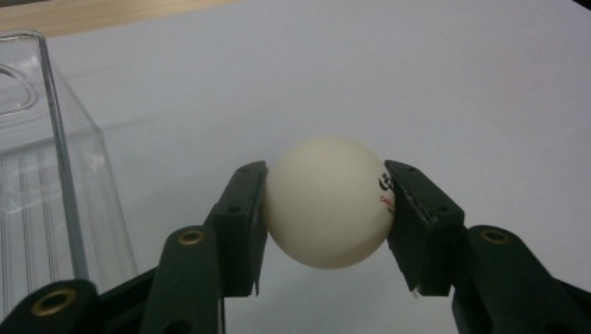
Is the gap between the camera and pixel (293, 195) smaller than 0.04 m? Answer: nope
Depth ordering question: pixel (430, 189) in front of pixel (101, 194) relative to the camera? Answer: yep
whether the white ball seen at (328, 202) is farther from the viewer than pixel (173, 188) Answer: nope
